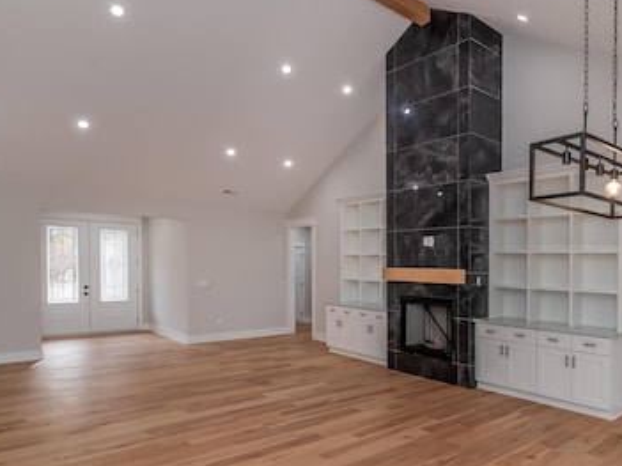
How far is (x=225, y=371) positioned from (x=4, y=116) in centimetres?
413

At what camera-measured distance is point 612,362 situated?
4170 mm

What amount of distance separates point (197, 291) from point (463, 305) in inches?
221

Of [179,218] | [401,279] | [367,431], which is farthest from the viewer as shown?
[179,218]

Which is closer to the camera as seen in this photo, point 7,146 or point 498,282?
point 498,282

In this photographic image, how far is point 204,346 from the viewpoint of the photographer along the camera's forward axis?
9.14 m

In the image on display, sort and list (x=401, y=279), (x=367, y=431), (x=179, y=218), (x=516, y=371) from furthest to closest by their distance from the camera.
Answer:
(x=179, y=218) > (x=401, y=279) > (x=516, y=371) > (x=367, y=431)

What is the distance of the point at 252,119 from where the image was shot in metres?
7.56

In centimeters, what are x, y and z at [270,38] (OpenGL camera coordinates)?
(-41, 230, -620)

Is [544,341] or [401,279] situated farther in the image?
[401,279]

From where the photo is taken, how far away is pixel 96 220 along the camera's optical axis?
37.1 feet

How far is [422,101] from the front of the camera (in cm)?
635

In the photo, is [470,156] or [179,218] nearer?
[470,156]

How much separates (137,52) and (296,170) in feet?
12.0

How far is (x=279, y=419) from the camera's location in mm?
4706

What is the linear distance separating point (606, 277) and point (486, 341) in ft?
4.96

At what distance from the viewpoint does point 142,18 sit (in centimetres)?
564

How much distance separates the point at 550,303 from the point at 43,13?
6.04 m

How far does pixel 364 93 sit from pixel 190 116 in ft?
8.38

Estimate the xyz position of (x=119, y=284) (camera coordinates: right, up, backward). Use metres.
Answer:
(-4.01, -1.18, -11.61)

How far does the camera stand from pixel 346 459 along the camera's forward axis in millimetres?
3626

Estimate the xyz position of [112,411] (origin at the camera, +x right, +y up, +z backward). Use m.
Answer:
(-1.92, -1.81, -5.26)

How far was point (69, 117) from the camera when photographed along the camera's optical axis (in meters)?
6.99
